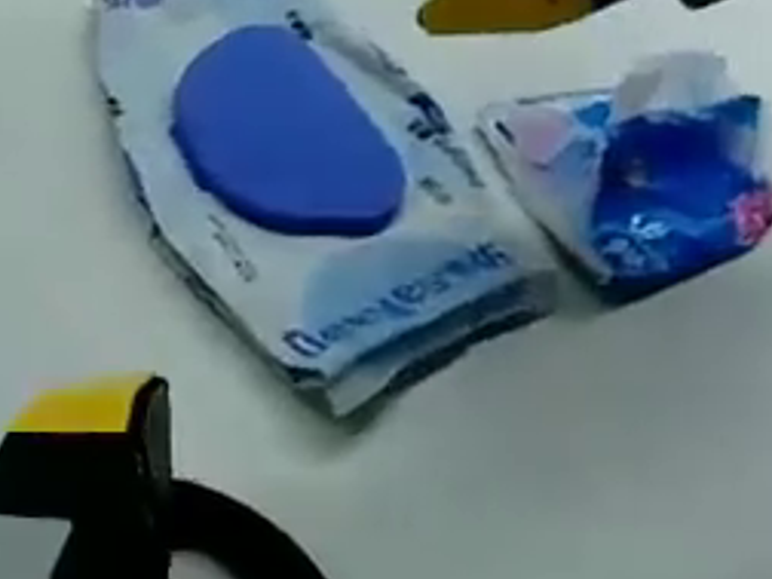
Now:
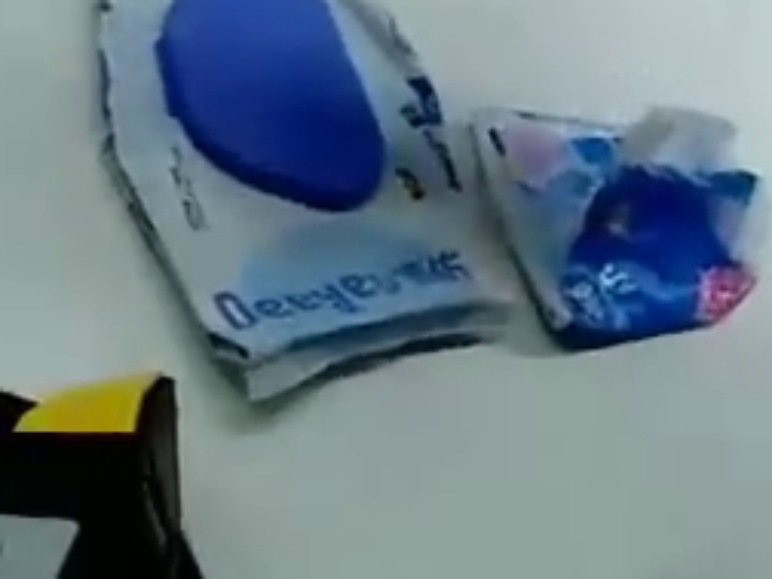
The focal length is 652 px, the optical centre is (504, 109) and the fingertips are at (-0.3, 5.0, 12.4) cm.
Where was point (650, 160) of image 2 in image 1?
[649, 109]
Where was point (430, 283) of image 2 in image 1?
[475, 274]
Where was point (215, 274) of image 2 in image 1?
[278, 316]
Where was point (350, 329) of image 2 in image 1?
[410, 332]
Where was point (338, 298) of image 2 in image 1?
[392, 308]
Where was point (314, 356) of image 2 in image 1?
[384, 365]
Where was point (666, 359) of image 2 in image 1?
[712, 295]
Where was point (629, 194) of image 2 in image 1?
[636, 145]
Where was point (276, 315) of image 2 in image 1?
[341, 338]
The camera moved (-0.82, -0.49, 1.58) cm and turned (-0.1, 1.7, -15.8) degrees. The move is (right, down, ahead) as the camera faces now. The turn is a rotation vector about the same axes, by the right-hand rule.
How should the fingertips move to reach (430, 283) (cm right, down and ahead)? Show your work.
In image 1: (475, 274)
Lens distortion: small
Without the rotation = (475, 274) rotated by (0.1, -1.7, 15.8) degrees = (412, 256)
Disparity in y = 256 − 283 = -27 px
Pixels from centre = 256 − 109 = 147 px
Depth = (focal length × move down − pixels from centre × move ahead) ÷ disparity = (652 × (-0.49) − 147 × 1.58) ÷ (-27) = (-319.48 − 232.26) ÷ (-27) = -551.74 ÷ (-27) = 20.4 cm
Right of the camera ≈ -2.4 cm
Down from the camera ≈ 5.6 cm
From the fingertips = (right, down, depth) − fingertips = (-2.4, 5.6, 20.4) − (-0.3, 5.0, 12.4) = (-2.1, 0.6, 8.0) cm
Between the fingers? no
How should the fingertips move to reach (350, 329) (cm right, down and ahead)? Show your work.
In image 1: (410, 332)
Lens distortion: too large to triangulate
Estimated depth ≈ 16.6 cm
Right of the camera ≈ -4.2 cm
Down from the camera ≈ 6.0 cm
From the fingertips = (right, down, depth) − fingertips = (-4.2, 6.0, 16.6) − (-0.3, 5.0, 12.4) = (-3.9, 1.0, 4.2) cm
Between the fingers? no
